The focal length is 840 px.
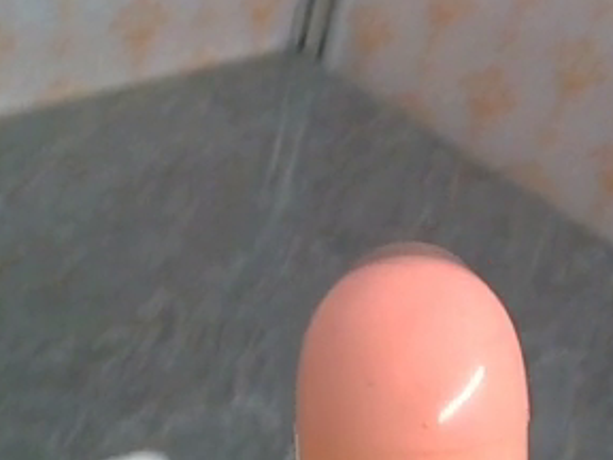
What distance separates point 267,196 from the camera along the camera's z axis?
1.985ft

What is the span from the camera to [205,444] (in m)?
0.419

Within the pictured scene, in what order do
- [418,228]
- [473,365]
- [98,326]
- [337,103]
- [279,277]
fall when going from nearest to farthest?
[473,365], [98,326], [279,277], [418,228], [337,103]

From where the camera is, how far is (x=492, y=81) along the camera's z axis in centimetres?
74.5

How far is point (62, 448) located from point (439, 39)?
0.517 m

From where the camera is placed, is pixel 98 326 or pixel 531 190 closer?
pixel 98 326

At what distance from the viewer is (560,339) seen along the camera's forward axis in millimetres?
541

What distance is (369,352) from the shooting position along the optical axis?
0.070 meters

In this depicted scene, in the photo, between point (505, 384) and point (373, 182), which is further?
point (373, 182)

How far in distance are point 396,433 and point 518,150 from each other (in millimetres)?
714

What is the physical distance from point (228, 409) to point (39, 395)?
0.092 meters

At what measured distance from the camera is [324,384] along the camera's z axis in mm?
71

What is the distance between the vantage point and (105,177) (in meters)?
0.580

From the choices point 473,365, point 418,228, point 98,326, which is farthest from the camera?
point 418,228

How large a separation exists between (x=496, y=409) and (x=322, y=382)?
15 mm

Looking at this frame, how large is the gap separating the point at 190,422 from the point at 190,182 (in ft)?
0.708

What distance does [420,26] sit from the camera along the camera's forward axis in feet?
2.558

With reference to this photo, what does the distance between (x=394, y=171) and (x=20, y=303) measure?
313 mm

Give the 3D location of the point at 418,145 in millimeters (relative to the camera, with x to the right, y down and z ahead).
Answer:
(97, -72, 714)

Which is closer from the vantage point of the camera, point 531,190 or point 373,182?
point 373,182

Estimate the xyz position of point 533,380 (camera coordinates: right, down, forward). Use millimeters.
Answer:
(140, 93, 504)

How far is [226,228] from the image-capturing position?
0.564 metres

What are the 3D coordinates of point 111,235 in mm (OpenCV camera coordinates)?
(-118, 3, 534)
